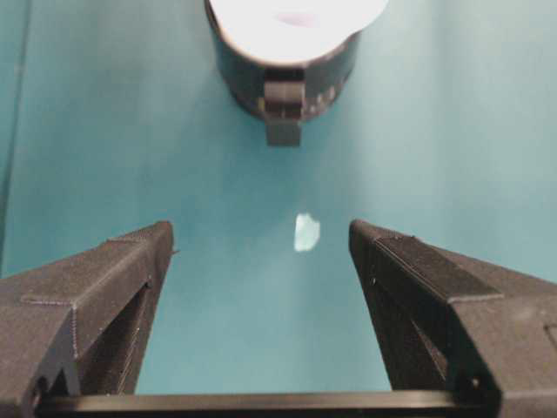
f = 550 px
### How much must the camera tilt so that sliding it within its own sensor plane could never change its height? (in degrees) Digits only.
16

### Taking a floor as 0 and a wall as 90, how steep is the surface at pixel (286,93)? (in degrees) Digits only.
3

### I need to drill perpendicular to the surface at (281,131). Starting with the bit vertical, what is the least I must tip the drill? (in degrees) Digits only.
85

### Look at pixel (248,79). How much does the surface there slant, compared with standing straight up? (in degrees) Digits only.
1

